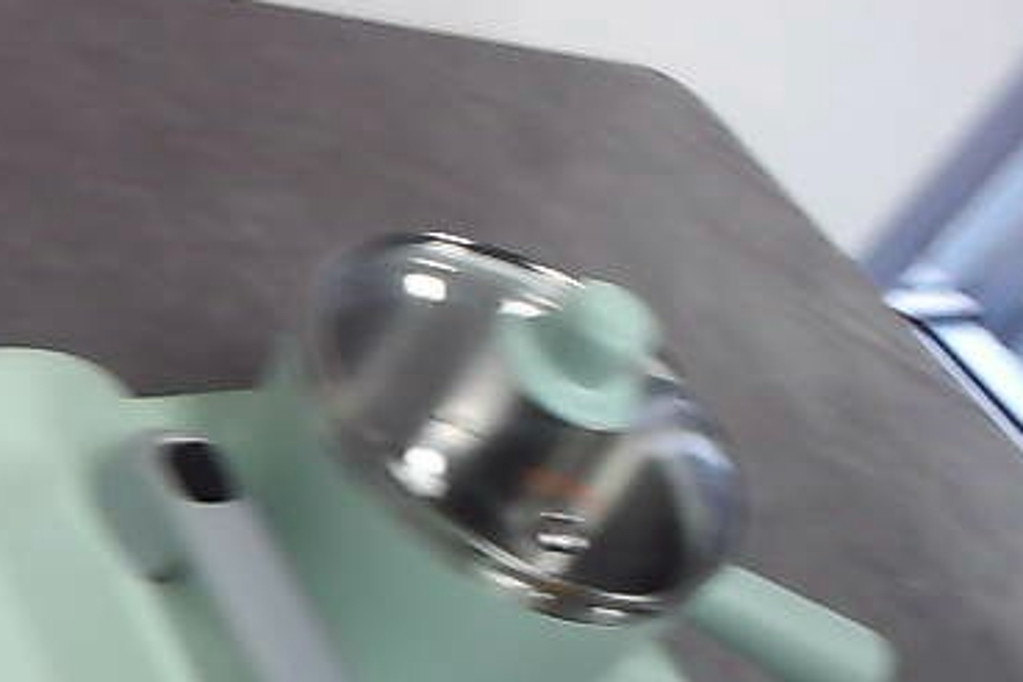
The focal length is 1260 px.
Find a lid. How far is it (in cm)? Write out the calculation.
Pixel: (494, 392)
Edge pixels: (326, 269), (725, 554)
Size in pixels = √((725 - 326)² + (554 - 269)²) = 490 px
Physical size ≈ 15.5 cm
Distance = focal length × physical size / size in pixels = 1260 × 15.5 / 490 = 39.9 cm
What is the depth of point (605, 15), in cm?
103.6
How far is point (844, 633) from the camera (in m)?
0.445
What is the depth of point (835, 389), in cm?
86.7
